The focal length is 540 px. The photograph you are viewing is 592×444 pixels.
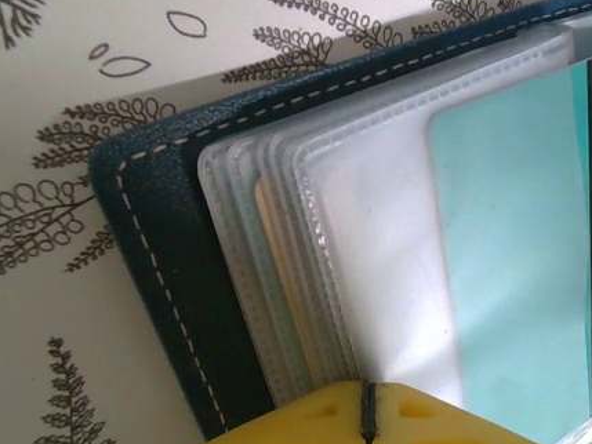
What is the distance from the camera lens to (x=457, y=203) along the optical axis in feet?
0.265

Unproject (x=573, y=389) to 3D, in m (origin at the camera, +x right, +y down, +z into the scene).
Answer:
(0.058, 0.035, 0.108)

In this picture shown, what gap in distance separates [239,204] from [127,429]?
0.043 metres

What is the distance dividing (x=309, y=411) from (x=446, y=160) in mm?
42

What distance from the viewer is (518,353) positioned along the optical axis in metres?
0.096

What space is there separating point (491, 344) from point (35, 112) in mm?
79

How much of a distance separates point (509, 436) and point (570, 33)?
0.064 meters

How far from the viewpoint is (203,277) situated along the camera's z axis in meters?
0.080

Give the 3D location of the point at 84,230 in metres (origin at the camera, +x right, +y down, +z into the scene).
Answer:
(-0.029, 0.001, 0.078)

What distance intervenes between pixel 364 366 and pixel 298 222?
26 millimetres

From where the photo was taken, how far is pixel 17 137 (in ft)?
0.234

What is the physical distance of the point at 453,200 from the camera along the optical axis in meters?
0.080

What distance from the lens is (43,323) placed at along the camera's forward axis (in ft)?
0.260

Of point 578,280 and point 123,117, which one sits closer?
point 123,117

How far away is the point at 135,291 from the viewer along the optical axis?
8.3 centimetres

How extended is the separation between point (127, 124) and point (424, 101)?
0.041 meters

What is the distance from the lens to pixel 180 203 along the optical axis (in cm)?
7.6

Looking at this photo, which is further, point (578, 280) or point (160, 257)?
point (578, 280)

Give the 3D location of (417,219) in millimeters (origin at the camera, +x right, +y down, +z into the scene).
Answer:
(18, 0, 78)

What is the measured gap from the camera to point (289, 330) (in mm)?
83

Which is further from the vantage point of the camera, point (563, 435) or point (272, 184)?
point (563, 435)
